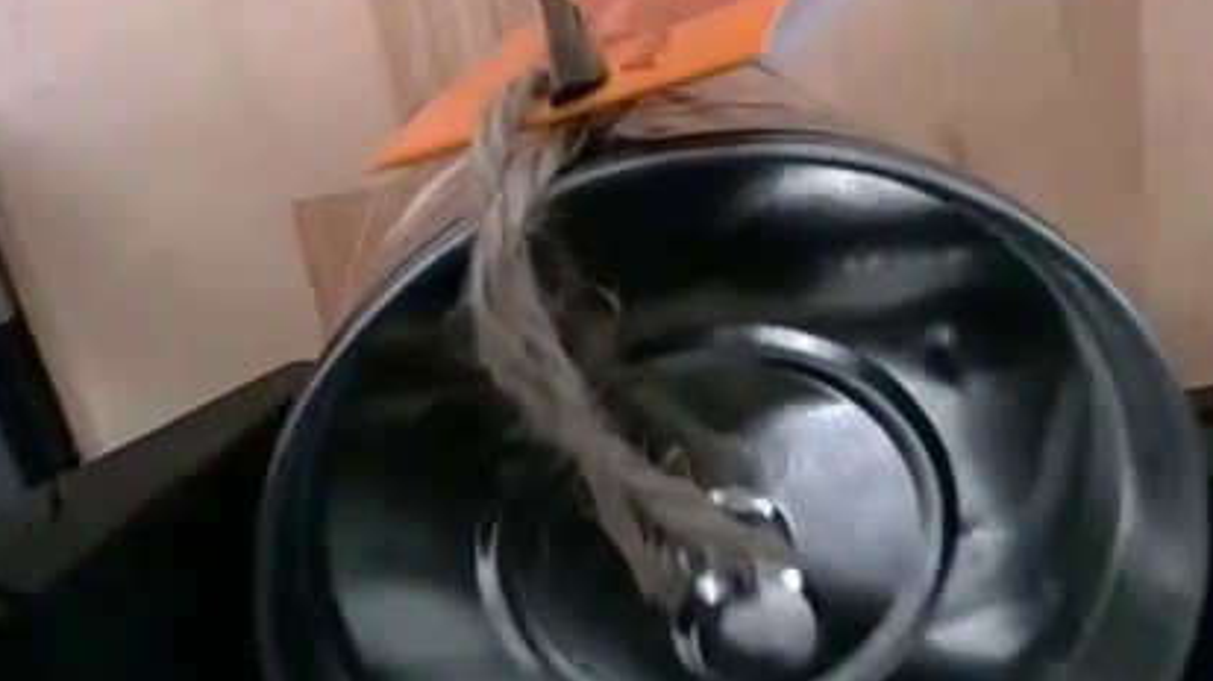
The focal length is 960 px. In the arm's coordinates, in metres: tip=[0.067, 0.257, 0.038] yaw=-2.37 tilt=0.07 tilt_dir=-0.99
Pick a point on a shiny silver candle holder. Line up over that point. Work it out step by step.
Shiny silver candle holder: at (729, 518)
Going straight down, the gripper lands at: (683, 410)
Error right in the image ≈ 0.000 m
Error up in the image ≈ 0.010 m (as if seen from straight overhead; perspective puts the point's pixel below the landing spot)
Image right, in the arm's axes = (cos(yaw), sin(yaw)) = (cos(-2.37), sin(-2.37)) = (-0.717, -0.697)
Image up, in the arm's axes = (-sin(yaw), cos(yaw)) = (0.697, -0.717)
Move = error right × image right + error up × image up = 0.000 × (-0.717, -0.697) + 0.010 × (0.697, -0.717) = (0.007, -0.007) m
Target = tip + move = (0.067, 0.257) + (0.007, -0.007) = (0.074, 0.250) m
Length of the move = √(0.007² + (-0.007)²) = 0.010 m
Lined up before moving (within 0.02 m)? 0.010 < 0.02, so yes
